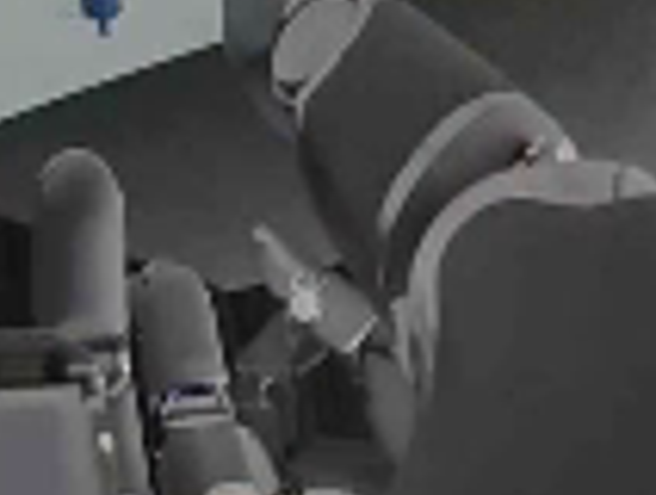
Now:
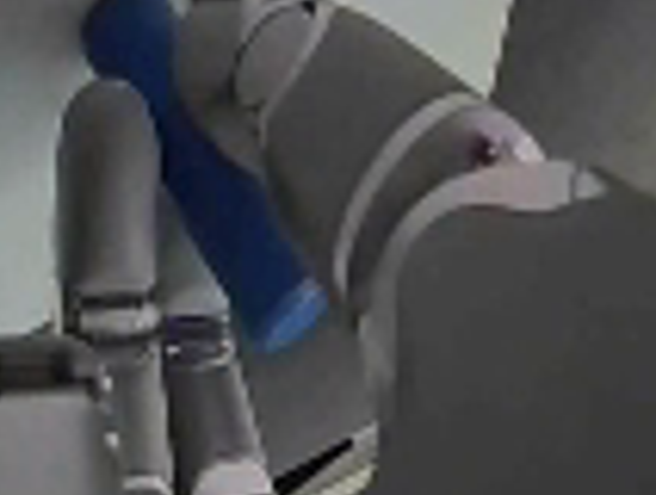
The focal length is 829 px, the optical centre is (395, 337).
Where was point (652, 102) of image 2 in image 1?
out of view
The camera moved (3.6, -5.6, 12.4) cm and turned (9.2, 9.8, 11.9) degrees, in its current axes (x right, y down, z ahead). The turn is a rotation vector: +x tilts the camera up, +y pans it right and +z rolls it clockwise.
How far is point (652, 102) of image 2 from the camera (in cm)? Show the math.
In image 1: out of view, so can't triangulate
Depth ≈ 33.0 cm
